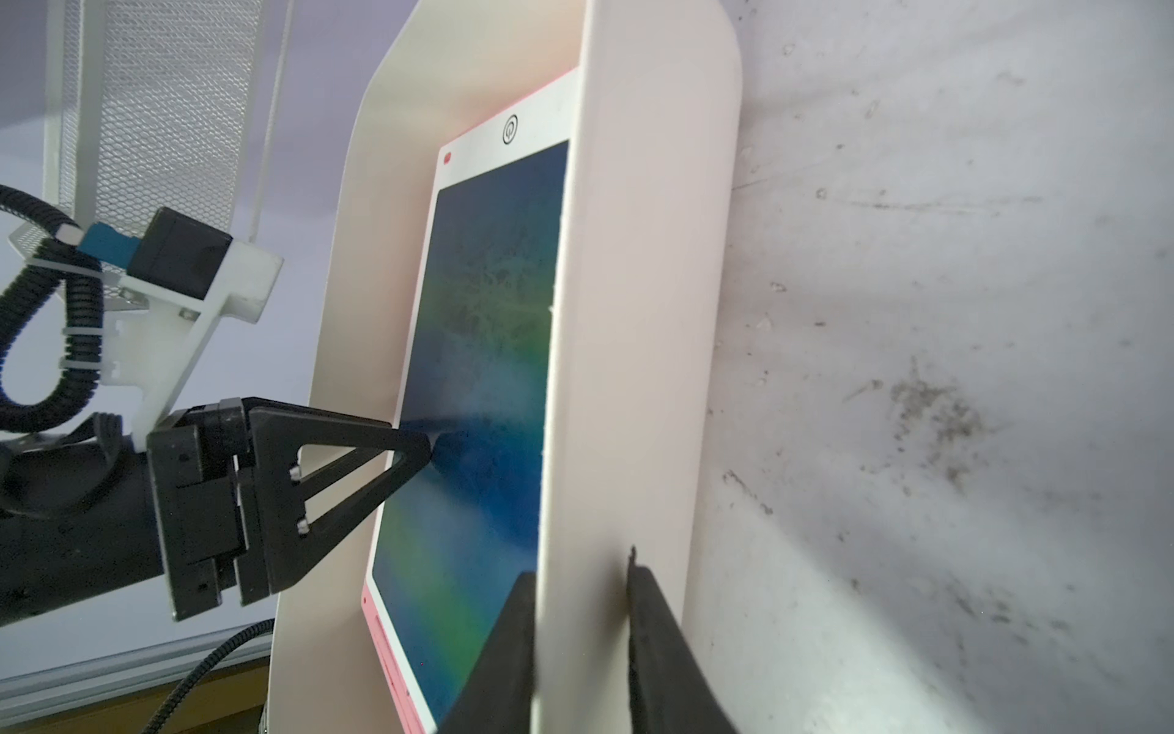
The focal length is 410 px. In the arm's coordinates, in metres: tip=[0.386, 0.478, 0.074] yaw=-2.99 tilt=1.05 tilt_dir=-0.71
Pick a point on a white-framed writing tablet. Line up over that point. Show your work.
White-framed writing tablet: at (490, 318)
Spot straight below the gripper: (712, 563)
Error right in the picture ≈ -0.075 m
Error up in the picture ≈ 0.086 m
Picture right, in the arm's axes = (cos(yaw), sin(yaw)) = (cos(-2.99), sin(-2.99)) = (-0.989, -0.151)
Picture up, in the arm's axes = (-sin(yaw), cos(yaw)) = (0.151, -0.989)
Move = error right × picture right + error up × picture up = -0.075 × (-0.989, -0.151) + 0.086 × (0.151, -0.989) = (0.087, -0.074) m
Target = tip + move = (0.386, 0.478) + (0.087, -0.074) = (0.473, 0.404) m
Length of the move = √(0.087² + (-0.074)²) = 0.114 m
Lined up before the move (within 0.02 m)? 0.114 ≥ 0.02, so no
